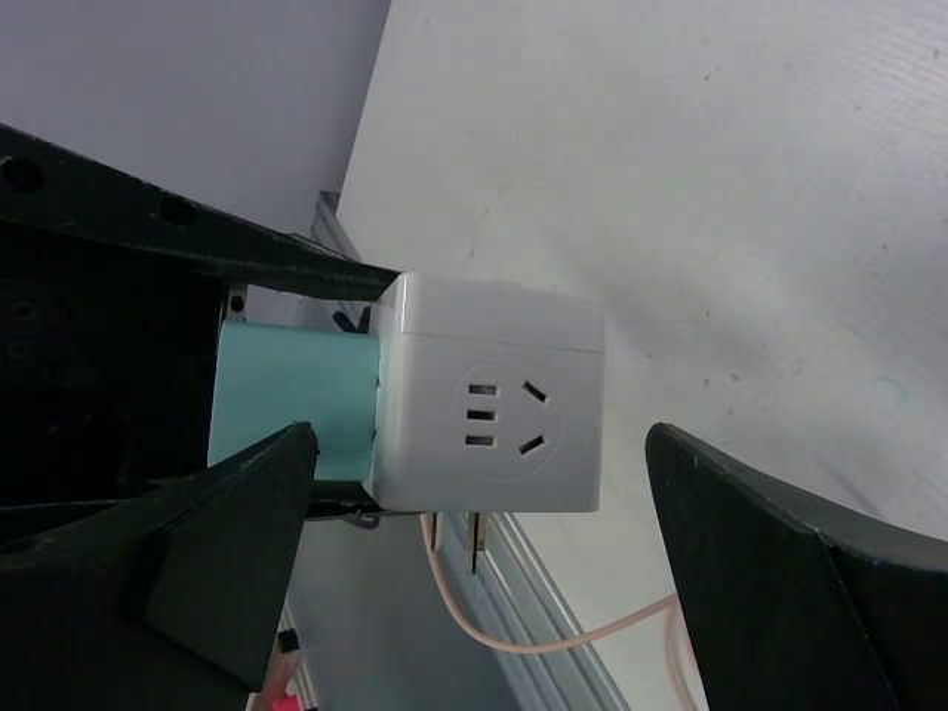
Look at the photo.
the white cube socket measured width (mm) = 59
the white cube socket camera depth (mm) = 148
